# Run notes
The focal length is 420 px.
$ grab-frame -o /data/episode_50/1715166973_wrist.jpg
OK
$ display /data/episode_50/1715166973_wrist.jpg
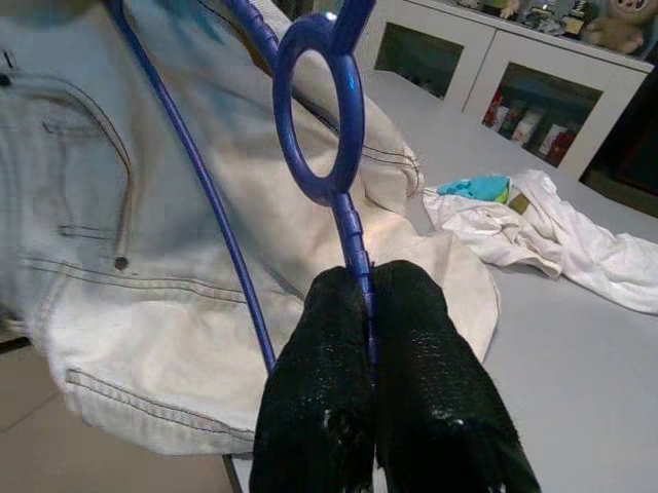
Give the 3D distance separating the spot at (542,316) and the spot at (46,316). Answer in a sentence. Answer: The distance is about 40.1 centimeters.
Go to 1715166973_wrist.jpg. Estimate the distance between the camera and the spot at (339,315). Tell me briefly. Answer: Looks like 7.3 centimeters.
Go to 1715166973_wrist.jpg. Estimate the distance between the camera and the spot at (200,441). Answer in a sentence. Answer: I'd say 21.3 centimeters.
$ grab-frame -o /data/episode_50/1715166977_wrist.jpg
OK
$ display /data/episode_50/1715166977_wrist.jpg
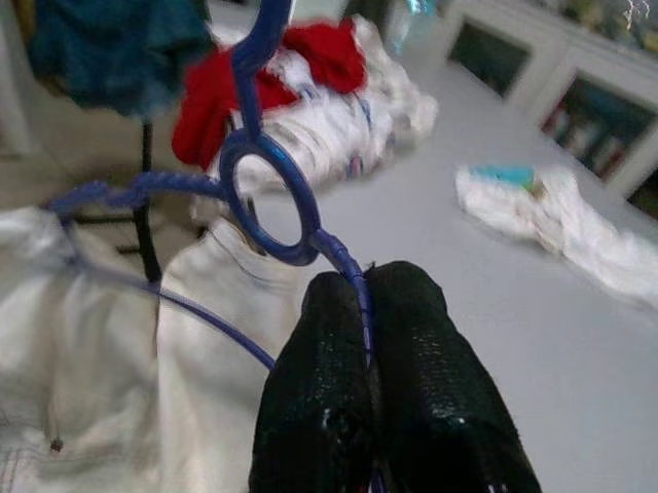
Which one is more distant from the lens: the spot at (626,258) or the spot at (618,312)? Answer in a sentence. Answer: The spot at (626,258) sits farther back.
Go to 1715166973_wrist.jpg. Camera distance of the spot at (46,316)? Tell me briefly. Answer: 22.8 centimeters.
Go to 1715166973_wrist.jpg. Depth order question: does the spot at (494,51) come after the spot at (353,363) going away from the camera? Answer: Yes
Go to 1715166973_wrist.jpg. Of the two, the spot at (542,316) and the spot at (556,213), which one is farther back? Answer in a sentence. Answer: The spot at (556,213) is more distant.
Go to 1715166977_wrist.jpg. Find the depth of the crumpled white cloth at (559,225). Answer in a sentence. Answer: That's 54.4 centimeters.
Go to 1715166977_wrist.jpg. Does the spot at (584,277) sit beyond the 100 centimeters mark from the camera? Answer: No
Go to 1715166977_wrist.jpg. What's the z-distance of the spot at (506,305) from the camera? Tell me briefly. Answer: Depth: 43.2 centimeters.
